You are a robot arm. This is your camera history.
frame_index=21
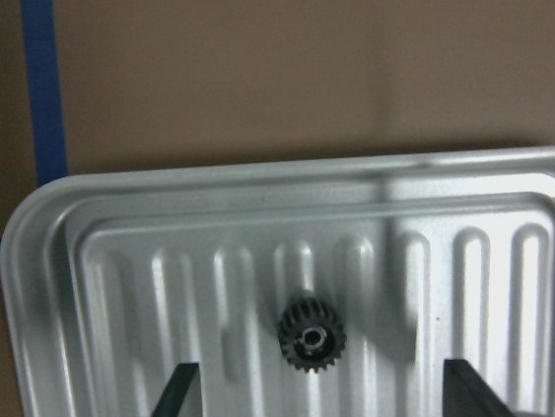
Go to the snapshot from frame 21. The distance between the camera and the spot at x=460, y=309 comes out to 0.161 m.
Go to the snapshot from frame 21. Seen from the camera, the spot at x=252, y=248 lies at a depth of 0.157 m.
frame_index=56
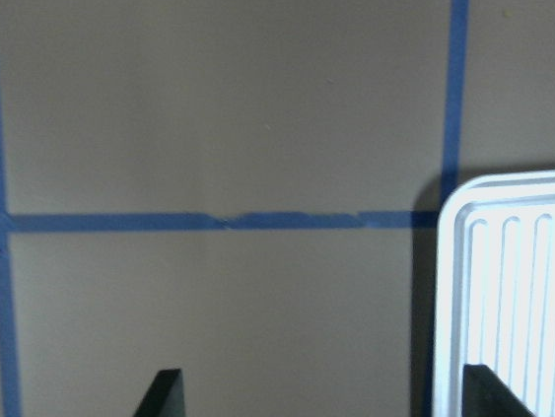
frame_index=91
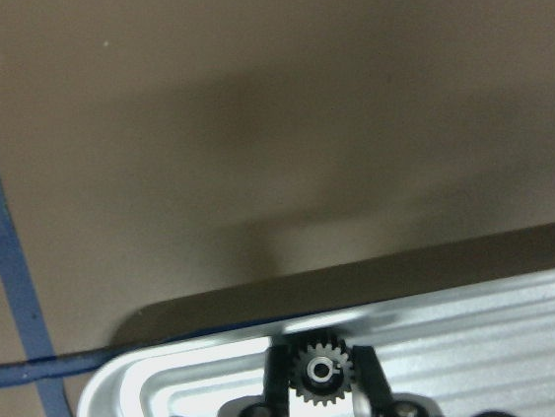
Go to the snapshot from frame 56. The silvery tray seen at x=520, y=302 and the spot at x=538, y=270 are 0.022 m apart.
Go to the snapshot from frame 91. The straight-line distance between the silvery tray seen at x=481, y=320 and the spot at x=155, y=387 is 0.114 m.
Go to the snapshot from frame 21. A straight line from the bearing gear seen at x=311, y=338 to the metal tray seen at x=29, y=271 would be 0.096 m long.
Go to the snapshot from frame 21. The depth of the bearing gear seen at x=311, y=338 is 0.154 m.
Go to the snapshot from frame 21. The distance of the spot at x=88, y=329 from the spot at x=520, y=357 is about 0.155 m.
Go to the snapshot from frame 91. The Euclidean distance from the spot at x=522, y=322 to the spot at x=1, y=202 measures 0.180 m.
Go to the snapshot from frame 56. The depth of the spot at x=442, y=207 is 0.266 m.
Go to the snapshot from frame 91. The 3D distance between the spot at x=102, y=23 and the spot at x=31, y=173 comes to 0.053 m.
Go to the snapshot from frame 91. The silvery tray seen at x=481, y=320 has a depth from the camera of 0.156 m.
